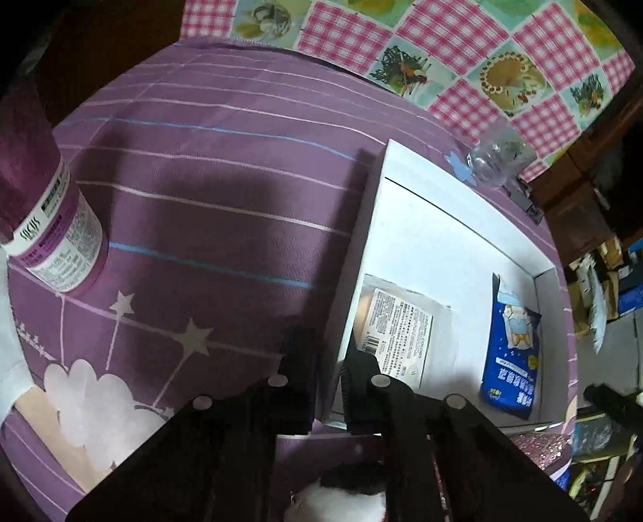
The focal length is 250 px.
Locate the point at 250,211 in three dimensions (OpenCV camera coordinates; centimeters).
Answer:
(-5.0, -3.8, 15.4)

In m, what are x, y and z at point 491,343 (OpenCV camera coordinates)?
(0.139, 0.062, 0.168)

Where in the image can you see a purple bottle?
(52, 224)

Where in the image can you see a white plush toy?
[341,502]

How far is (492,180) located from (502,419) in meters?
0.320

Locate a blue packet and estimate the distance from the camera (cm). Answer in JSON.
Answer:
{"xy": [512, 353], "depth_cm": 16.8}

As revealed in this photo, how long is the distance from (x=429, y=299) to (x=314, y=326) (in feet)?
0.285

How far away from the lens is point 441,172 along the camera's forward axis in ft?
0.601

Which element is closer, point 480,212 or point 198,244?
point 198,244

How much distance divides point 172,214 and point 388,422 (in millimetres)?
162

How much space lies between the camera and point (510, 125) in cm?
22.4

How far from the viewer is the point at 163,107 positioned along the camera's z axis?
17.2cm

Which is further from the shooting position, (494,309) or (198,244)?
(494,309)

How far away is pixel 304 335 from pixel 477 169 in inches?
13.76

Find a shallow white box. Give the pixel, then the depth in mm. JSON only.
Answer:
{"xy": [454, 224], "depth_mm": 212}

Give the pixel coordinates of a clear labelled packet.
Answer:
(402, 333)

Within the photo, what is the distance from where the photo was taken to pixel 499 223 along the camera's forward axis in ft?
0.672

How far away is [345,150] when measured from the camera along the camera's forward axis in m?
0.212

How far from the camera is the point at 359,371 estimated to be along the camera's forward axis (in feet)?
0.287

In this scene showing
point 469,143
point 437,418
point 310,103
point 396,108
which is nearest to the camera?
point 437,418

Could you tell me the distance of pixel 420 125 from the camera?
303 millimetres

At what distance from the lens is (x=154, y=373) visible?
0.316 ft
